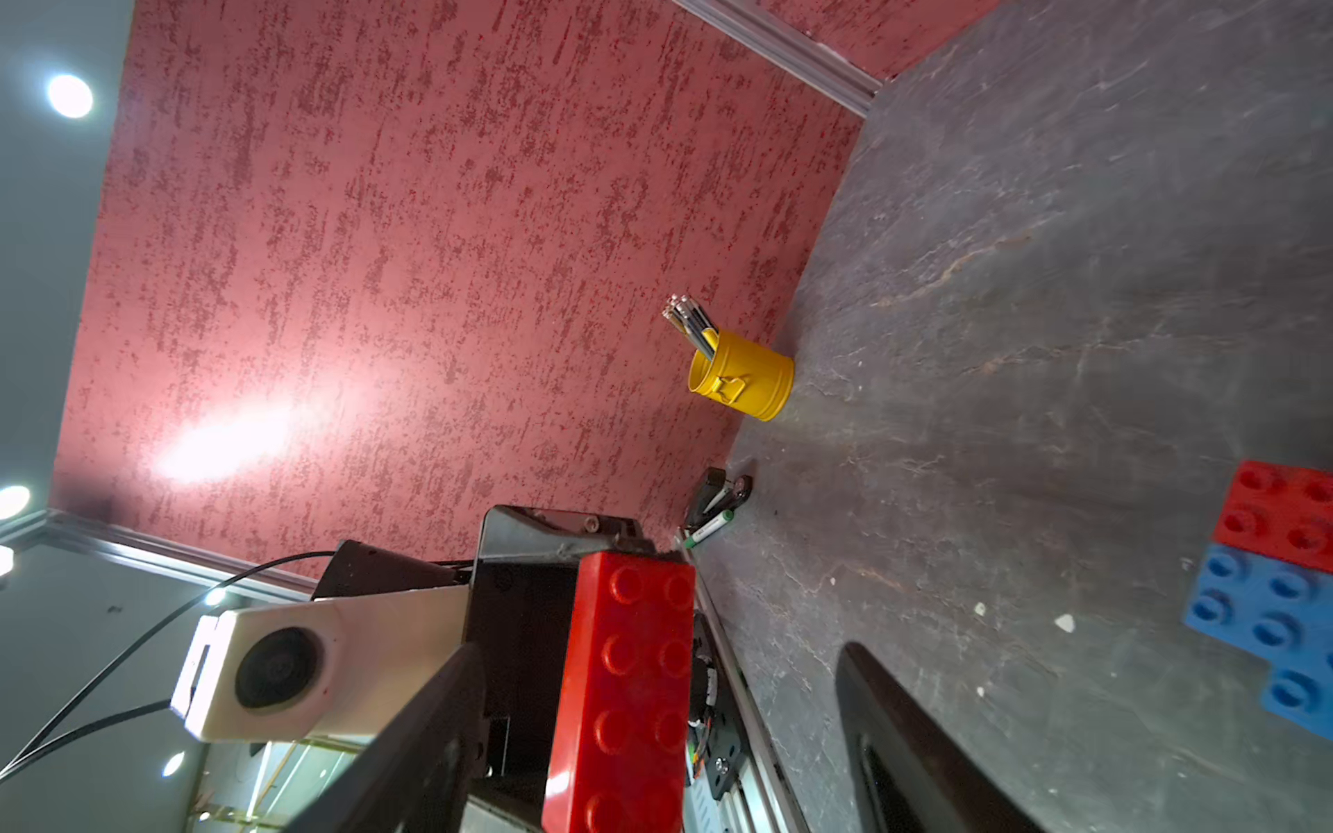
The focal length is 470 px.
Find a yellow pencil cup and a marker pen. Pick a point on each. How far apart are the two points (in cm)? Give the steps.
Yellow pencil cup: at (743, 375), depth ≈ 60.3 cm
Marker pen: at (710, 526), depth ≈ 68.8 cm
Offset across the image ≈ 20.4 cm
Depth offset = 68.8 − 60.3 = 8.5 cm
Straight-line distance = √(offset across the image² + depth offset²) = √(20.4² + 8.5²) = 22.1 cm
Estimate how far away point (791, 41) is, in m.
0.68
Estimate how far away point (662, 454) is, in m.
0.81
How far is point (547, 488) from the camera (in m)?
0.80
